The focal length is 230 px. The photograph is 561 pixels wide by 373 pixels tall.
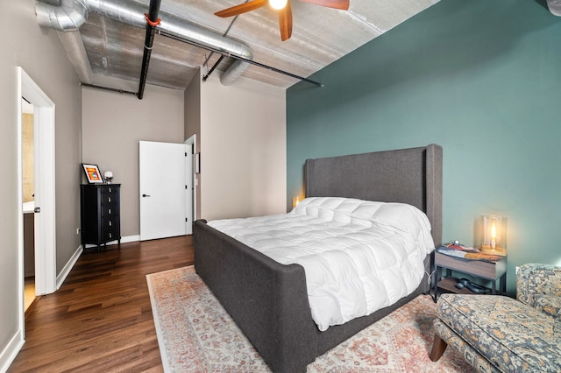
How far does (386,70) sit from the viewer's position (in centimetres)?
310

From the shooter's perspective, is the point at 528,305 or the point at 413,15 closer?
the point at 528,305

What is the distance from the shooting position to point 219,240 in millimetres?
2109

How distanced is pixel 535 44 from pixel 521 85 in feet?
1.08

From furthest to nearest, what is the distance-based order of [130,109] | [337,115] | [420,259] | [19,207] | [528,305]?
[130,109], [337,115], [420,259], [19,207], [528,305]

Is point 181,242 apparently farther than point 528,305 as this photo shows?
Yes

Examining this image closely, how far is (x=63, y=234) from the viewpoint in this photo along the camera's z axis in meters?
2.93

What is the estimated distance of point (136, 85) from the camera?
15.4 feet

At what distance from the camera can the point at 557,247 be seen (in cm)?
188

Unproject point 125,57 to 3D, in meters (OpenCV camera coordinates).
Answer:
(-2.53, -2.11, 3.75)

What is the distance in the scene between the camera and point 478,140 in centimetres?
231

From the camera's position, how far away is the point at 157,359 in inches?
61.8

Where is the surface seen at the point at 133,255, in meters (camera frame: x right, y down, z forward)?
(-2.38, 1.11, 3.71)

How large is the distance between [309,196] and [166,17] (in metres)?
3.17

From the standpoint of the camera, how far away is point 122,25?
9.61 feet

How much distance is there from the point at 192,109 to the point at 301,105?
2181mm

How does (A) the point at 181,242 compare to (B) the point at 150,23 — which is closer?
(B) the point at 150,23

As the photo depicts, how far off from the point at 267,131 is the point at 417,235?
3.46 m

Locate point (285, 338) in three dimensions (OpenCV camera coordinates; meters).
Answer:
(0.03, 0.87, 1.31)

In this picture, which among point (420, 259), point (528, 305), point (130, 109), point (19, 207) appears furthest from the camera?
point (130, 109)

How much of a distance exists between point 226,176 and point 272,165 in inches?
41.6

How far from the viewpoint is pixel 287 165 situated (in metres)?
5.02

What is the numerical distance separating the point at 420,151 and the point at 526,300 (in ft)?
5.37
